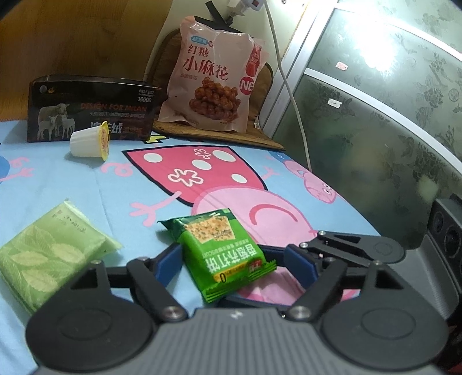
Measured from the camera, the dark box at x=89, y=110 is twenty-two centimetres away.
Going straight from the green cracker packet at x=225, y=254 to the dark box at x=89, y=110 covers twenty-five centimetres.
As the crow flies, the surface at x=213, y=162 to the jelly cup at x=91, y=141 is eighteen centimetres.
